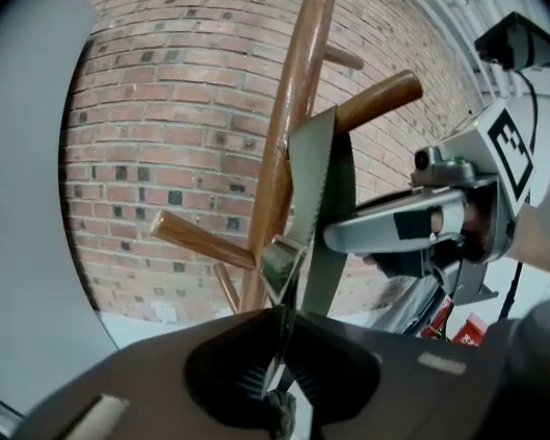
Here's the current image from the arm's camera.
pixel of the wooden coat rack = (295,106)
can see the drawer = no
